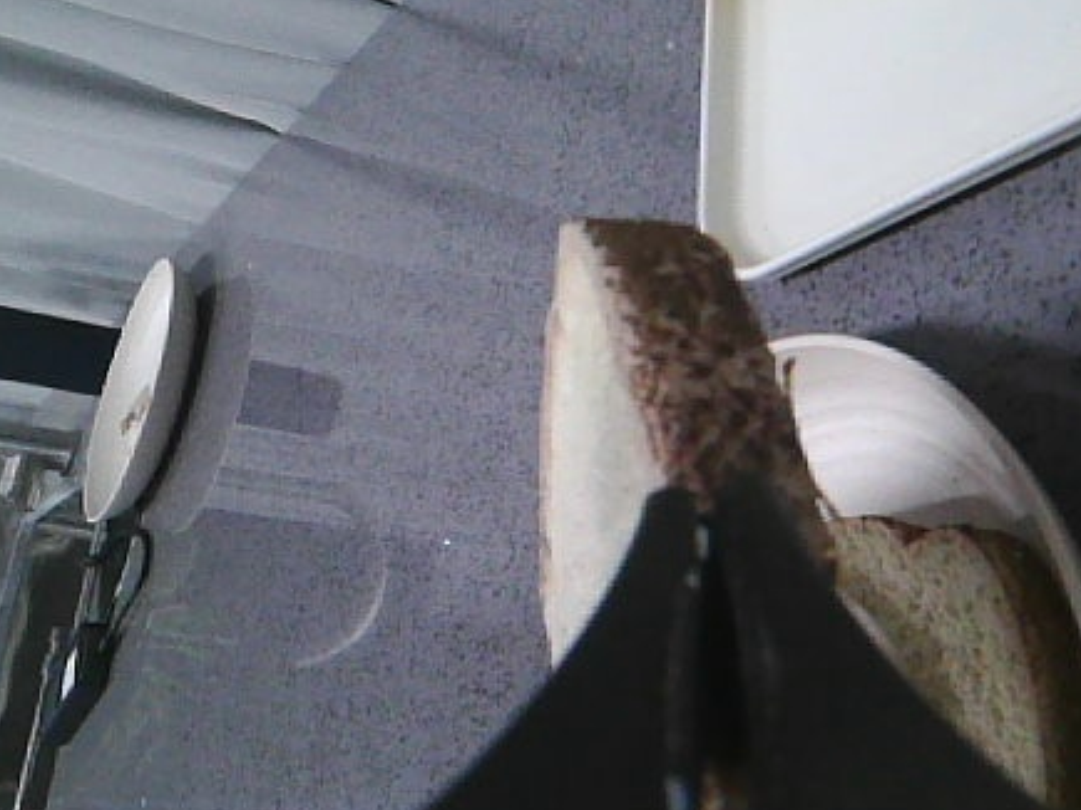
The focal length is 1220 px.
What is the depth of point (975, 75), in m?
0.314
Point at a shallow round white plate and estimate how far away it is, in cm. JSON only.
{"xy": [147, 371], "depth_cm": 99.7}
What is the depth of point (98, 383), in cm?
119.6
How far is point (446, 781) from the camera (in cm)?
44.5
